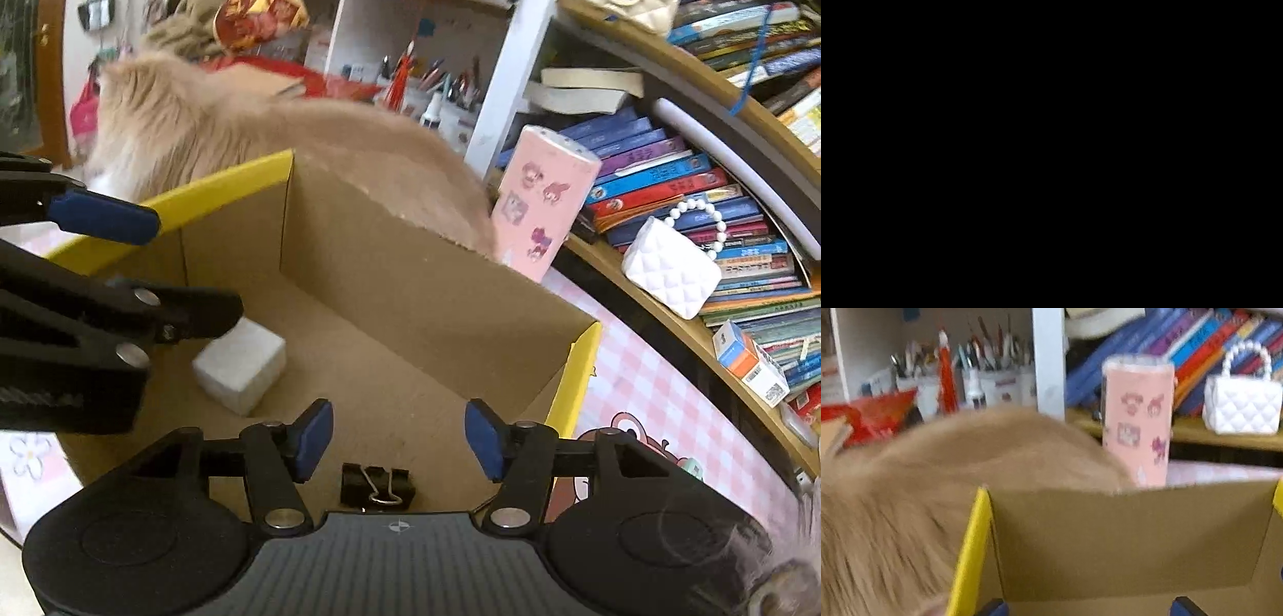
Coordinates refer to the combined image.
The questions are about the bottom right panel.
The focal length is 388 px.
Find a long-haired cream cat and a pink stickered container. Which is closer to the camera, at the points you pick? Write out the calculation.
Long-haired cream cat: pixel (846, 517), depth ≈ 29.3 cm
Pink stickered container: pixel (1137, 416), depth ≈ 43.2 cm
Compare the depths: 29.3 < 43.2
Answer: long-haired cream cat
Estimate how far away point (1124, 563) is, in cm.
32.2
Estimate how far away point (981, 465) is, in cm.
36.4
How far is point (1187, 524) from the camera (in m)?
0.303
